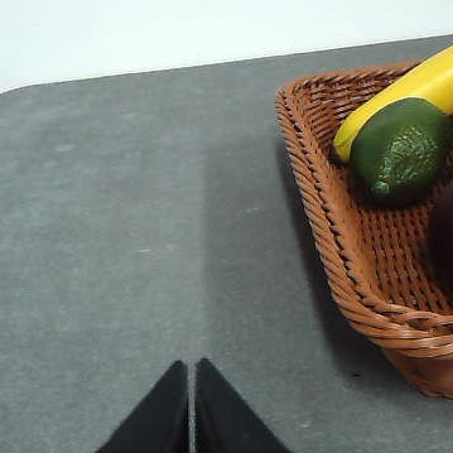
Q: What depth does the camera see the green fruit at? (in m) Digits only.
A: 0.335
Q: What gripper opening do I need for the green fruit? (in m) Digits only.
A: 0.054
